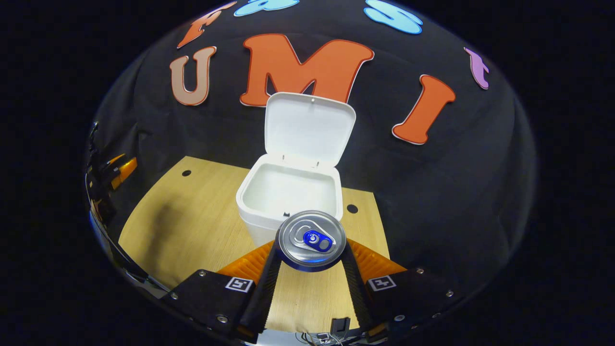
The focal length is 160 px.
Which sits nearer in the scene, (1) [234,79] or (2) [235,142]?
(1) [234,79]

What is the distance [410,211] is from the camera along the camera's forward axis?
644 mm

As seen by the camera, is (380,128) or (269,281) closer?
(269,281)

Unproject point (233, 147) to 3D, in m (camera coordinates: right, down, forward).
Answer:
(-0.293, -0.129, 0.542)

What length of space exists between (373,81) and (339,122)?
7.55 inches

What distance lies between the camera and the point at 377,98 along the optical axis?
0.343m

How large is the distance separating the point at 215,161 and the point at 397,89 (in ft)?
2.527

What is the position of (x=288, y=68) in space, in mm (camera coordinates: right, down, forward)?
(-53, -318, 301)

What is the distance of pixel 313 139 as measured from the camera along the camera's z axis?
0.333 metres

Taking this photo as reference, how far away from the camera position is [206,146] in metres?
0.545

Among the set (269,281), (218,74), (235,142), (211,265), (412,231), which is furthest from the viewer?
(412,231)

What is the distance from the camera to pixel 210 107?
406 mm

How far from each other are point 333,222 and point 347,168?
495mm

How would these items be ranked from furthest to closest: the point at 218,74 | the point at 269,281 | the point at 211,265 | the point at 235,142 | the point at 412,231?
the point at 412,231, the point at 235,142, the point at 218,74, the point at 211,265, the point at 269,281

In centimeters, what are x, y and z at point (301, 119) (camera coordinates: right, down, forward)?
(-1.5, -13.4, 30.0)

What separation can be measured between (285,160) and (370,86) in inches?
12.65

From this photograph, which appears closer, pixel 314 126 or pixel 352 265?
pixel 352 265

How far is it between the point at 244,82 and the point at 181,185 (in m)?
0.459

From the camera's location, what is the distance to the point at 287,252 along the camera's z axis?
0.103 metres

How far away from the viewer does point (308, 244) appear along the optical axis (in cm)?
10.5

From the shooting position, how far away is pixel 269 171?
1.256 feet

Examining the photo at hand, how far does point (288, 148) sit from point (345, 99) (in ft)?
0.725

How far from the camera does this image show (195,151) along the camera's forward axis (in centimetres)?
57.5
